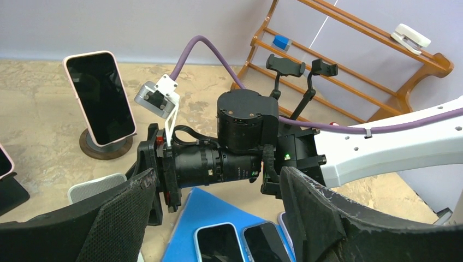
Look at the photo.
Input: How much reach is still needed along the approach axis to get level with the blue folder at (208,211)?
Output: That'd be 10.0 centimetres.
Input: Left or right: where is the blue folder at (208,211) relative to the jaws?
Output: Looks like left.
Input: how far away is the phone stand at (114,150) from the camera in this shot
Output: The camera is 44.6 centimetres from the phone stand at (114,150).
Input: Is the phone stand at (114,150) right of the gripper or left of it?
Output: It's left for the phone stand at (114,150).
